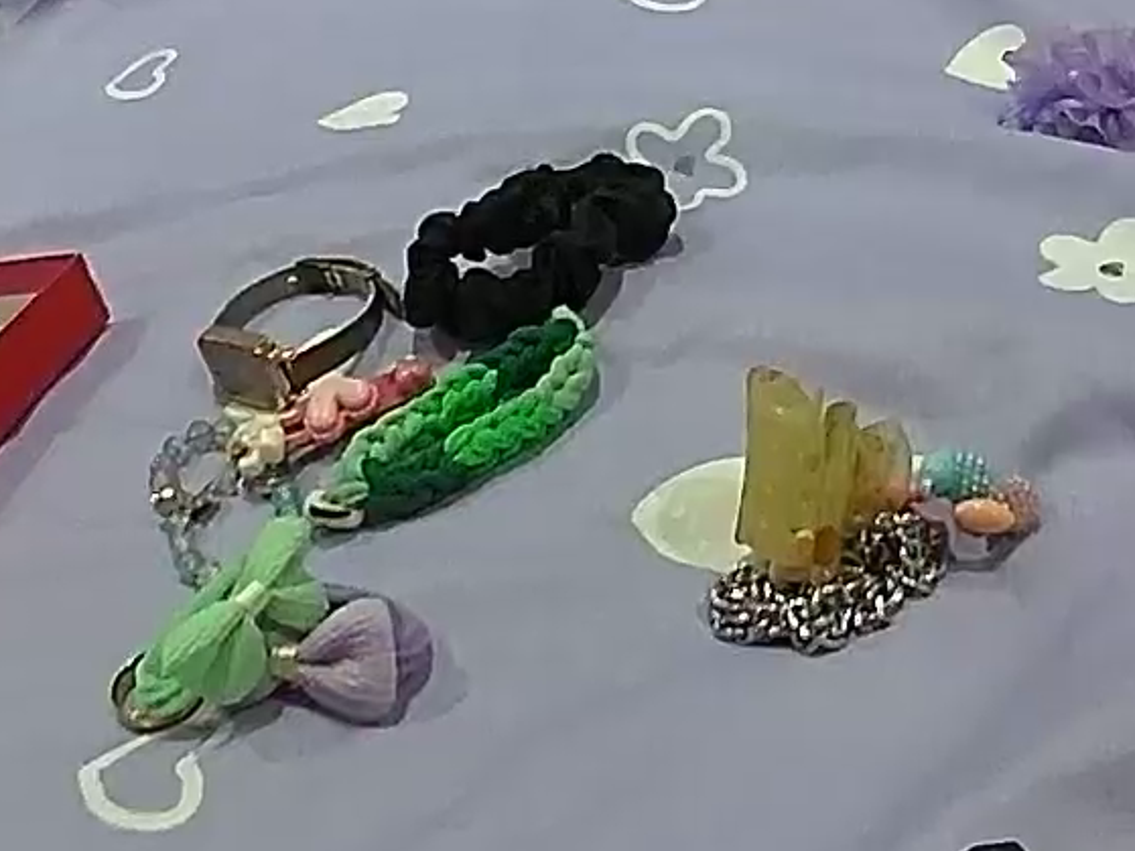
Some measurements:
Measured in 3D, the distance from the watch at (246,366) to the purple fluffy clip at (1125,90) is 29.0 centimeters.
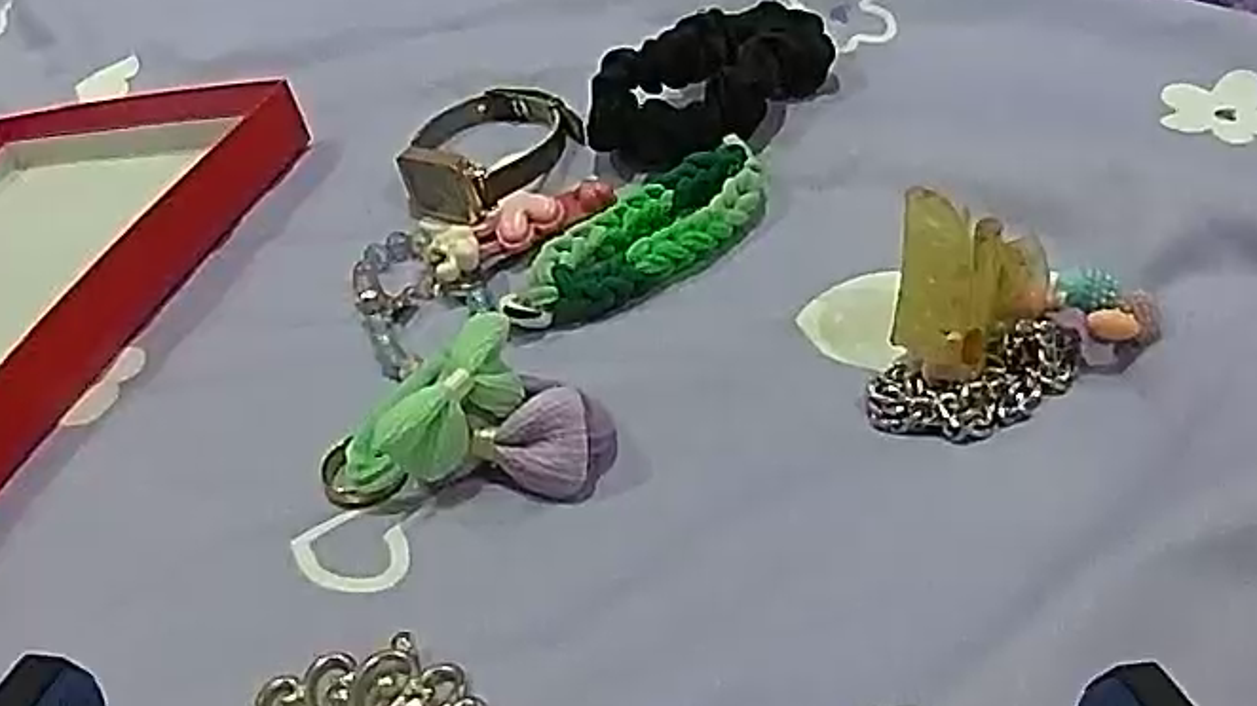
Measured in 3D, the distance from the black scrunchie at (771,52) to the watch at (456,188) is 11.3 centimeters.
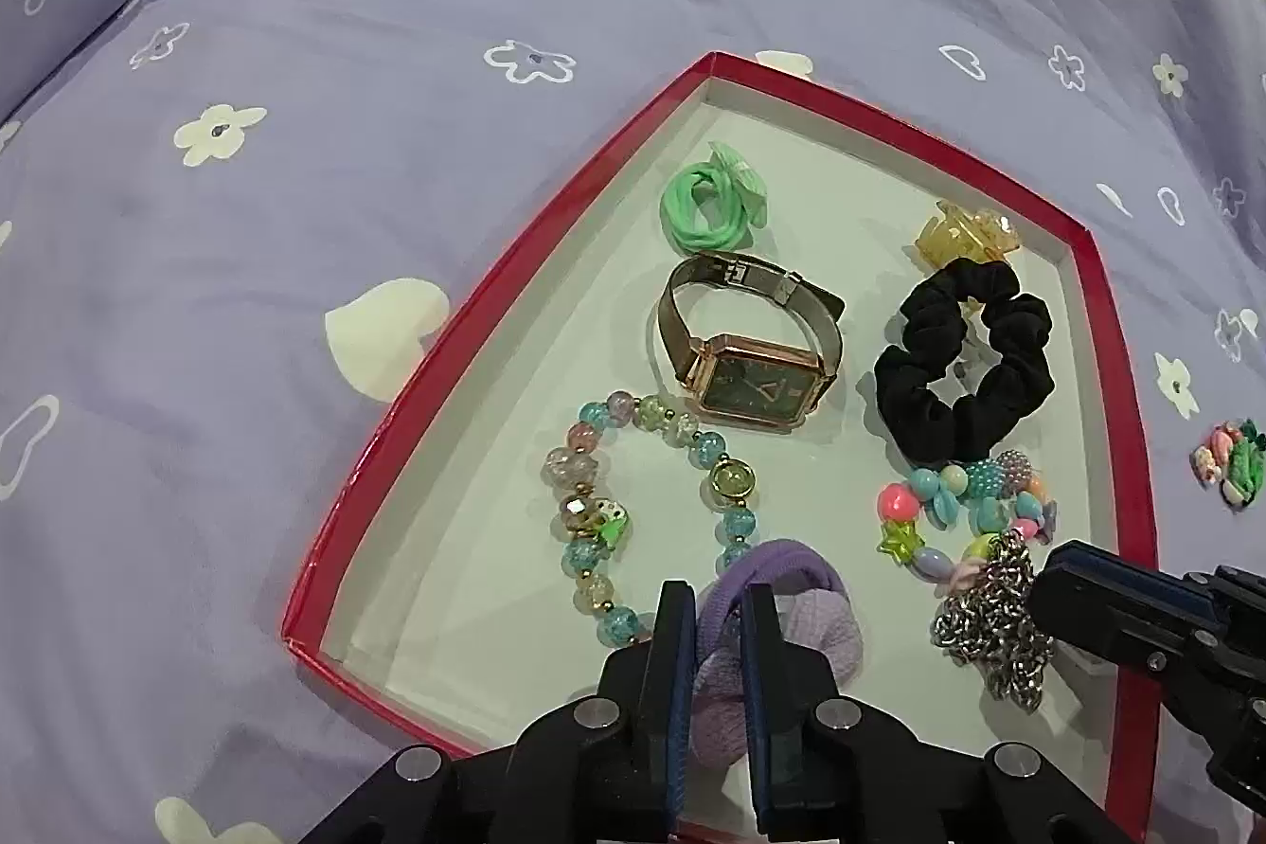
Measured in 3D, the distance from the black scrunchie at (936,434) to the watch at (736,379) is 6.3 centimeters.
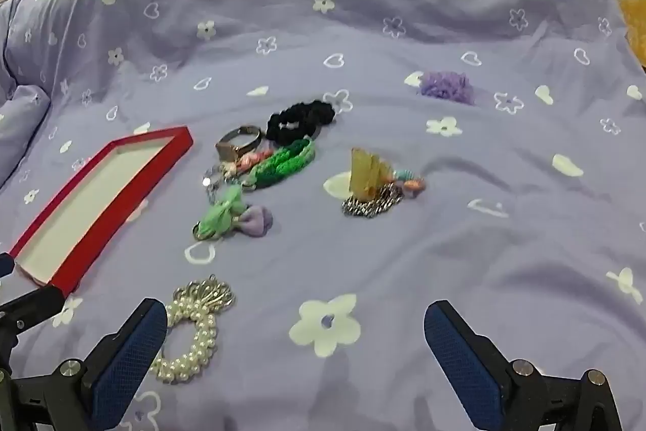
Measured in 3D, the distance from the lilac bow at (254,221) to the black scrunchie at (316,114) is 16.3 centimeters.
